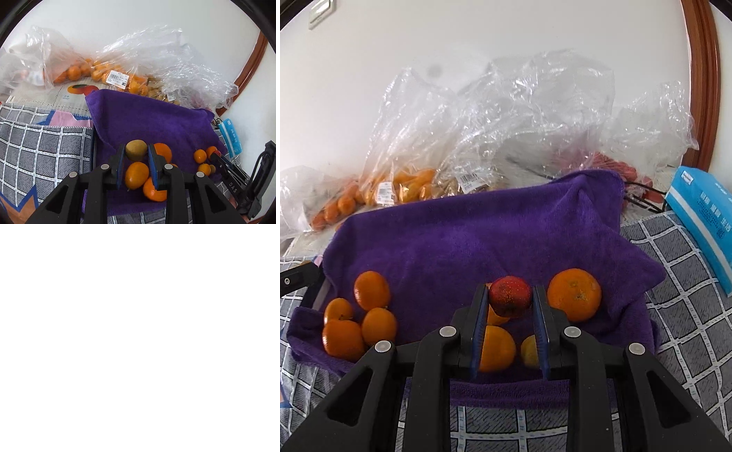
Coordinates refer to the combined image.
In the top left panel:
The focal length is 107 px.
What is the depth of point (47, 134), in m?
0.132
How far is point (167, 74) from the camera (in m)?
0.282
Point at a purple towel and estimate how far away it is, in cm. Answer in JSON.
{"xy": [155, 117], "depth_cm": 24.5}
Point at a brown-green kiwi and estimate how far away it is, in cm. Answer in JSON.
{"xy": [136, 150], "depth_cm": 11.0}
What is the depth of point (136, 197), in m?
0.125
